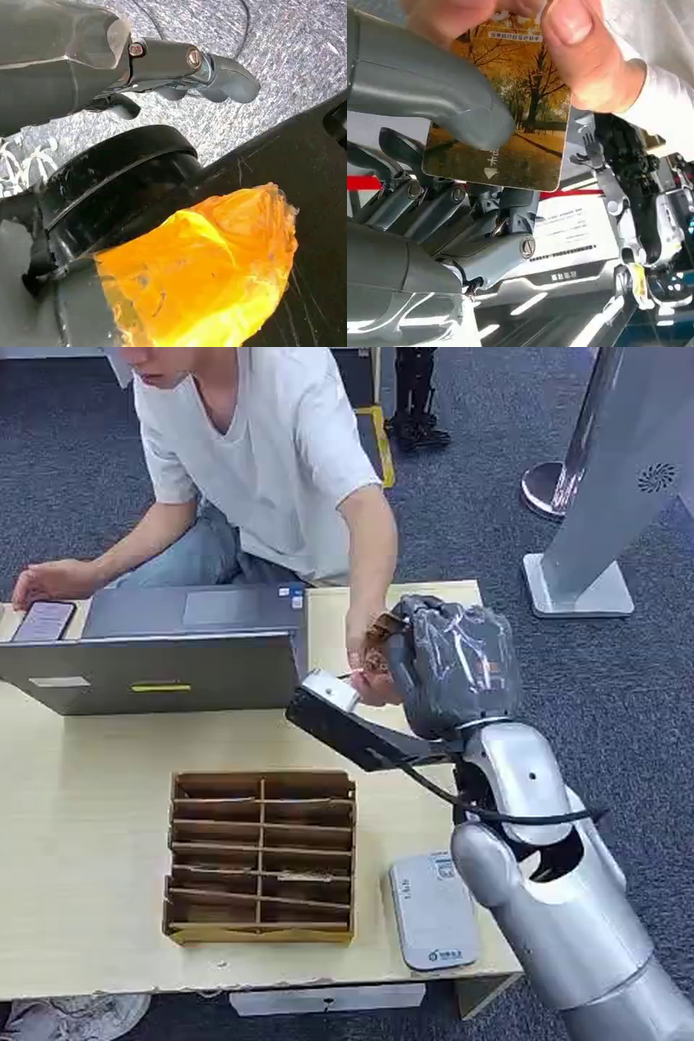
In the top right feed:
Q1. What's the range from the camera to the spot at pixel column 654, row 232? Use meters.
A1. 1.8 m

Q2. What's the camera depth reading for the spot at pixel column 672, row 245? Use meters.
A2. 1.8 m

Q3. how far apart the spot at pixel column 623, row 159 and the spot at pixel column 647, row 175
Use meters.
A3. 0.2 m

